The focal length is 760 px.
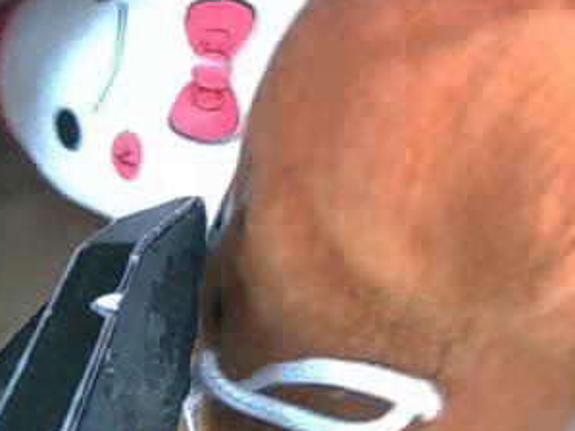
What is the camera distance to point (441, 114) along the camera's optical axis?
6.9 centimetres

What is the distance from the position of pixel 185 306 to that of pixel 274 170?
0.069 feet

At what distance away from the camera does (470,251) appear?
2.73 inches

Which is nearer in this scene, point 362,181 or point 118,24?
point 362,181

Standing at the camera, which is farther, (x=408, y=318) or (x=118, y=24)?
(x=118, y=24)

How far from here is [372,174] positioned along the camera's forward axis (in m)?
0.07

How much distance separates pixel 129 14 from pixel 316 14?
7.2cm

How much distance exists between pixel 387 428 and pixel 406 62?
3.7 centimetres

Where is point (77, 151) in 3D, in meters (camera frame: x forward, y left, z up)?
(0.151, 0.041, 0.013)

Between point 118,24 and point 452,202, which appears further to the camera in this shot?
point 118,24

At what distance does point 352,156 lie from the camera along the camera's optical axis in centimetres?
7.2

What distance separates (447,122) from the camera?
0.226 feet

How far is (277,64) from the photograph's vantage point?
8.4cm

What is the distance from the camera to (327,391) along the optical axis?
3.16 inches

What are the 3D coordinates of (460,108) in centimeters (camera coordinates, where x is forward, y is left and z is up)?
(6.9, -1.6, 1.0)

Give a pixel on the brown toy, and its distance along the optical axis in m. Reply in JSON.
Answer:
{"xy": [462, 251], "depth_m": 0.070}

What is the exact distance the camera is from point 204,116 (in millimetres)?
141

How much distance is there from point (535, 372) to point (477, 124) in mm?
25

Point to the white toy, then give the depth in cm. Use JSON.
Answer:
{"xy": [162, 66], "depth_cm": 14.3}
